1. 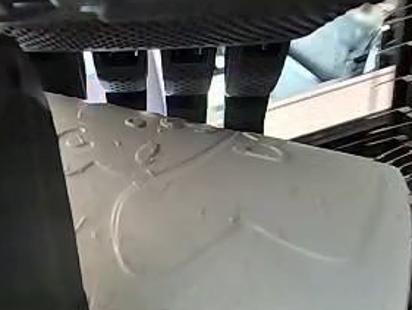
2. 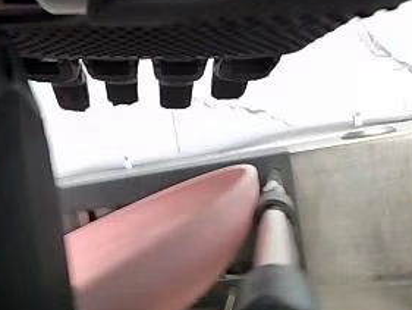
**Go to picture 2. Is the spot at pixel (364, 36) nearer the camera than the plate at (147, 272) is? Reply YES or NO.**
NO.

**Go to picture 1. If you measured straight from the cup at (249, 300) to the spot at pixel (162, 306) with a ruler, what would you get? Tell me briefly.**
Around 15 mm, point to point.

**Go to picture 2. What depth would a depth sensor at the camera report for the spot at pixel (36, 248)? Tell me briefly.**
Depth: 57 mm.

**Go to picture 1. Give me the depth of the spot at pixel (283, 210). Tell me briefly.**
85 mm from the camera.

